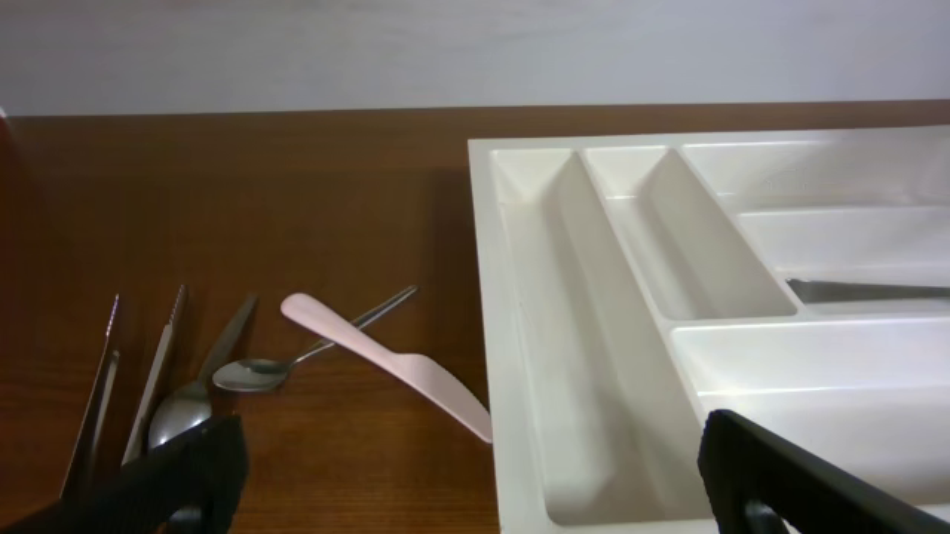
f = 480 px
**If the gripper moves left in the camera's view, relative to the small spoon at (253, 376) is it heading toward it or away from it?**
toward it

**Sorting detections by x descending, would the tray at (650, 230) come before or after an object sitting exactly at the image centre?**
before

